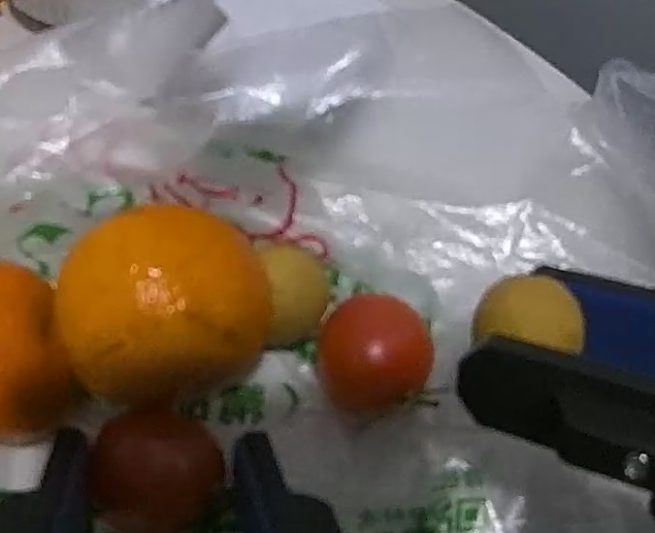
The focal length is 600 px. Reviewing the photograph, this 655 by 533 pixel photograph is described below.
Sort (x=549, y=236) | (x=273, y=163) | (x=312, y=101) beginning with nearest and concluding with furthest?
1. (x=312, y=101)
2. (x=273, y=163)
3. (x=549, y=236)

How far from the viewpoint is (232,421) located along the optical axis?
0.14m

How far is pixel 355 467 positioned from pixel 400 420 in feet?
0.06

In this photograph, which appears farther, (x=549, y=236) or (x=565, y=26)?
(x=565, y=26)

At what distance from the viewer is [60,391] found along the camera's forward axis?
0.11 metres

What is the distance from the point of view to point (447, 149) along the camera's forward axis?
21.5 centimetres

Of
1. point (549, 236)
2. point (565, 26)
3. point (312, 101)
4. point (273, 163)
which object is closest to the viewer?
point (312, 101)

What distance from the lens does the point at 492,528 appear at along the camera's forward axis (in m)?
0.13

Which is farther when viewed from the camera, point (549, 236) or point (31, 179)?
point (549, 236)

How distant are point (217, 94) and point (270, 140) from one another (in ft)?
0.07

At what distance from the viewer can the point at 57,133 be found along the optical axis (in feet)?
0.37

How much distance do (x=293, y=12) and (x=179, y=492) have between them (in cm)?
10.5

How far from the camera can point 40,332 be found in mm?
108

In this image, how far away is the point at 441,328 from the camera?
0.531ft

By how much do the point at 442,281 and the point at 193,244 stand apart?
0.277 ft

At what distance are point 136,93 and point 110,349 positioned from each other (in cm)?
5.3

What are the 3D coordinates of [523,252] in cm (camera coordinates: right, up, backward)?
(6.5, 0.5, -18.9)

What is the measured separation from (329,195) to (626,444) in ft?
0.31

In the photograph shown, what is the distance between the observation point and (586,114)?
265 millimetres

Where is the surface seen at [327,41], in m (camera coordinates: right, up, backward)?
(0.002, 0.046, -0.117)

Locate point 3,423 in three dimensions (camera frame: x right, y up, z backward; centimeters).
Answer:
(-6.4, -3.2, -10.4)

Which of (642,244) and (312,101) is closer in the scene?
(312,101)

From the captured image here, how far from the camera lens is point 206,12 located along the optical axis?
0.11m
